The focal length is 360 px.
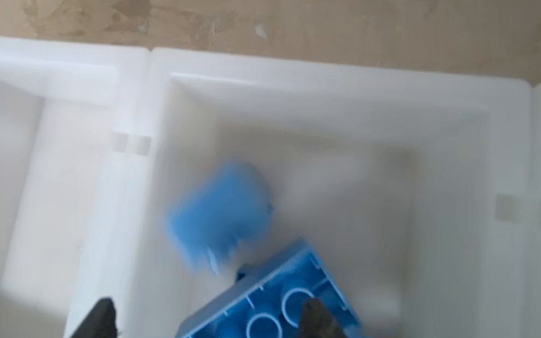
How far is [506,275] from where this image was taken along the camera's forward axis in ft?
0.37

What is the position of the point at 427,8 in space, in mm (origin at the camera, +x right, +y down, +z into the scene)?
(80, -79, 198)

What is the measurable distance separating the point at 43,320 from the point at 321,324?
18.8 centimetres

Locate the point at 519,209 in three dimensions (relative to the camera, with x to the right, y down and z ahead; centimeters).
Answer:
(6.5, 0.9, 11.3)

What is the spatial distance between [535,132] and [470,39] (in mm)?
100

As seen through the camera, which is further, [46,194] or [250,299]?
[46,194]

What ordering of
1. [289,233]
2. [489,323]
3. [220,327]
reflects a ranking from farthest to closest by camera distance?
[289,233]
[220,327]
[489,323]

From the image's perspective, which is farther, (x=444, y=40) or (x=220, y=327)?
(x=444, y=40)

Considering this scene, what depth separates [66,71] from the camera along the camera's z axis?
0.14m

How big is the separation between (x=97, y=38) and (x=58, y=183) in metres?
0.09

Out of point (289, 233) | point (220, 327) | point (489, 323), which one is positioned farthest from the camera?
point (289, 233)

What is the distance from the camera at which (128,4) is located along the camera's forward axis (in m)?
0.22

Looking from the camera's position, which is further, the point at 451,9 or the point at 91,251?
the point at 451,9

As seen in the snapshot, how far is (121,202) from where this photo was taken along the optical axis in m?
0.12

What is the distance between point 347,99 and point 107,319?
0.300 feet

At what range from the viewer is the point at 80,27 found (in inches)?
8.62

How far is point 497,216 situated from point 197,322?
98 millimetres

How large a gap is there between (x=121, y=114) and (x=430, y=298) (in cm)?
12.9

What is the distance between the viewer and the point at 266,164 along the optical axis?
196 millimetres

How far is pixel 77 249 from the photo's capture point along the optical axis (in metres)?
0.20

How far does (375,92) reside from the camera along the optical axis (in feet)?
0.39

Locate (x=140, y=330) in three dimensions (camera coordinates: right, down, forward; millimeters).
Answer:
(-48, 55, 135)

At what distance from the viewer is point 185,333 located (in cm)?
13.2
